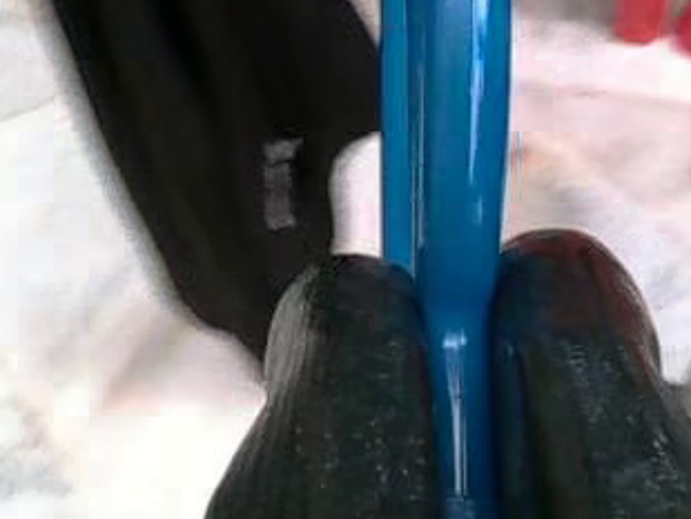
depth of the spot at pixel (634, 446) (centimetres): 6
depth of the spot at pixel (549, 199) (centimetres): 98
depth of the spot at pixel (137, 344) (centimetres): 95
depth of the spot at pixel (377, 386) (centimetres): 7
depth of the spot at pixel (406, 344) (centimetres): 8
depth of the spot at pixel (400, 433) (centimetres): 6
